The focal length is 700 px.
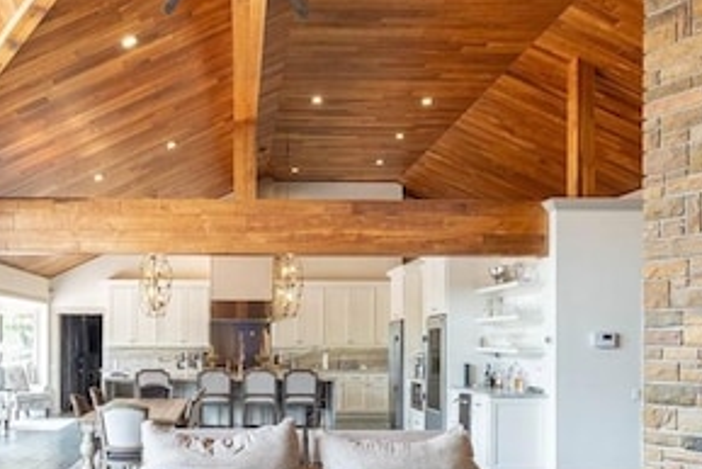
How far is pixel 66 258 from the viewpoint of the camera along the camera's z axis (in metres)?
11.4

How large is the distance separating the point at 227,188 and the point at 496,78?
494 cm

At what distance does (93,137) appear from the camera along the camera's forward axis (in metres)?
6.87

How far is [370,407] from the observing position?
11658 mm

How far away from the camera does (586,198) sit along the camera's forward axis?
22.9 ft

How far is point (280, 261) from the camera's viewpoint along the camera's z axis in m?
9.85

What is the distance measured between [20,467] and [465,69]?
6.11 m

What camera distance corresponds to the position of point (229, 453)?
3935 millimetres

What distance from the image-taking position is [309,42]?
6.77 m

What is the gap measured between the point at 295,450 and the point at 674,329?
2.51 metres

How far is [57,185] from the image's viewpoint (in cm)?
756

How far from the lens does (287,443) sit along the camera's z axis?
4.02m

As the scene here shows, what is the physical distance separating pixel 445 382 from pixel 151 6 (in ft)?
17.9

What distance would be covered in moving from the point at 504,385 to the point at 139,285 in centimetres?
640

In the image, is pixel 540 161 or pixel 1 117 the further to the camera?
pixel 540 161

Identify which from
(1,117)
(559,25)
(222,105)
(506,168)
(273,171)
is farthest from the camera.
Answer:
(273,171)

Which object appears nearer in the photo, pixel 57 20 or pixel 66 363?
pixel 57 20

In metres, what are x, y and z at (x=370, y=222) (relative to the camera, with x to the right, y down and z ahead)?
(0.14, -0.08, 6.90)

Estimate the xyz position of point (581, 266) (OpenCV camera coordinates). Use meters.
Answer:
(2.09, 0.35, 6.94)

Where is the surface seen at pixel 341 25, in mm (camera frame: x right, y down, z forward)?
(-140, -1757, 6427)

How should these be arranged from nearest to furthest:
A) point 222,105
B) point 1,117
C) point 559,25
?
1. point 1,117
2. point 559,25
3. point 222,105

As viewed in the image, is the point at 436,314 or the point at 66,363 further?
the point at 66,363

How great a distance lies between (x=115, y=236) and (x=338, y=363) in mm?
6205
